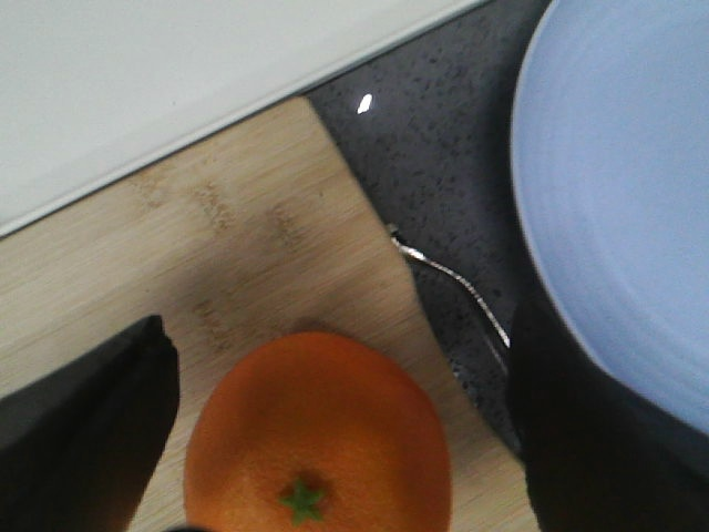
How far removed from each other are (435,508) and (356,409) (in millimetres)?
33

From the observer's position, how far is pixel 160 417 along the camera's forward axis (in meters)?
0.106

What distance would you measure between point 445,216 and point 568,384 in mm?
131

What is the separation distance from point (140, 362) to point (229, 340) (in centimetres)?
9.5

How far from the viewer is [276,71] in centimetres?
22.2

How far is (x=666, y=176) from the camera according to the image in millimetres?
226

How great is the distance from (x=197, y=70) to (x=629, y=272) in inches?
7.52

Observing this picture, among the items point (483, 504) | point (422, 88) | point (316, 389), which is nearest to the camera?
point (316, 389)

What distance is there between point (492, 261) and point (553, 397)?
0.123m

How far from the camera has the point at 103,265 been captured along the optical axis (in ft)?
0.634

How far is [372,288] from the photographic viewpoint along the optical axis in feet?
0.645

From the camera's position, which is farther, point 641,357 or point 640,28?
point 640,28

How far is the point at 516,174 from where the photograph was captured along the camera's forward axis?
0.637 feet

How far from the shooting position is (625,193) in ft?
0.736

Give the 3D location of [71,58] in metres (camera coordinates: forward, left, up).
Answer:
(0.221, 0.114, 0.074)

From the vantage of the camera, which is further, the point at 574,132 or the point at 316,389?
the point at 574,132

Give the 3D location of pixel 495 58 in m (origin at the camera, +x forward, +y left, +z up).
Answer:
(0.234, -0.060, 0.079)

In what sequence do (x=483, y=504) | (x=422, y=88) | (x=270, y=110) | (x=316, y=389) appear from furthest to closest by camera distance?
(x=422, y=88), (x=270, y=110), (x=483, y=504), (x=316, y=389)

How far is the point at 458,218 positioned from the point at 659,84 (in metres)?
0.107

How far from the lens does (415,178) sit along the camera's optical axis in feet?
0.724

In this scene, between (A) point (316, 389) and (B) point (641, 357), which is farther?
(B) point (641, 357)

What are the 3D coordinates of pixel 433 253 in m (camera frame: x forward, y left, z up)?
(0.215, -0.031, -0.005)

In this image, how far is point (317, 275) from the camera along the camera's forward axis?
19.7 cm
